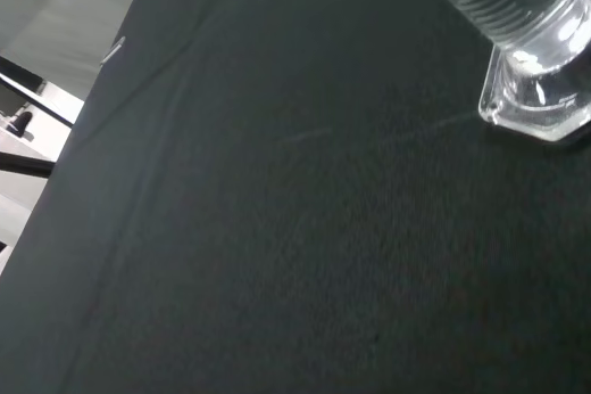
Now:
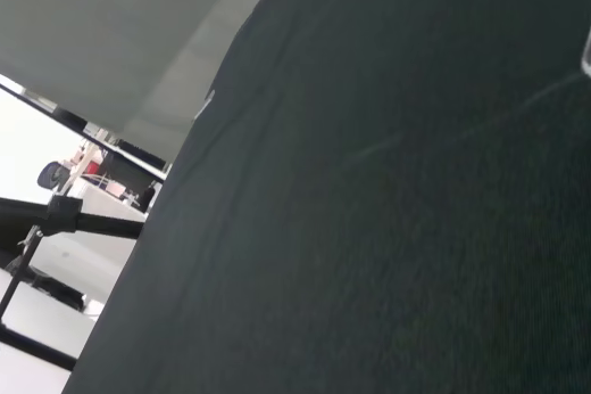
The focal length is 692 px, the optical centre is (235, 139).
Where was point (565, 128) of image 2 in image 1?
[462, 152]
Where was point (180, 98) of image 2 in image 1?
[66, 25]
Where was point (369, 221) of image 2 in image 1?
[305, 198]
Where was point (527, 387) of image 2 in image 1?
[430, 332]
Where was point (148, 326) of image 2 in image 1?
[79, 264]
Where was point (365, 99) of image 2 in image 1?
[296, 89]
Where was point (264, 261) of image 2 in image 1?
[204, 219]
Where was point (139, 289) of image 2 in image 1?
[61, 229]
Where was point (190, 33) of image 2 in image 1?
out of view
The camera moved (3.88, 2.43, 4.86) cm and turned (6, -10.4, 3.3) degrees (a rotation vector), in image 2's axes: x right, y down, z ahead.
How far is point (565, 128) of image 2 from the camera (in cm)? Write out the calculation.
Match in image 1: (462, 152)
Lens distortion: small
With the camera's turn undone = (462, 152) rotated by (-6, 10.4, -3.3) degrees = (617, 211)
Parallax in y = 211 − 128 = 83 px
Pixels from centre = 211 − 139 = 72 px
Depth = (focal length × move down − pixels from centre × move ahead) / parallax = (692 × 2.43 − 72 × 4.86) / 83 = (1681.56 − 349.92) / 83 = 1331.64 / 83 = 16.0 cm
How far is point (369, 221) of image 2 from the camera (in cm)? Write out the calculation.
Match in image 1: (305, 198)
Lens distortion: small
With the camera's turn undone = (305, 198) rotated by (-6, 10.4, -3.3) degrees = (443, 268)
Parallax in x = 443 − 369 = 74 px
Pixels from centre = 443 − 235 = 208 px
Depth = (focal length × move right − pixels from centre × move ahead) / parallax = (692 × 3.88 − 208 × 4.86) / 74 = (2684.96 − 1010.88) / 74 = 1674.08 / 74 = 22.6 cm
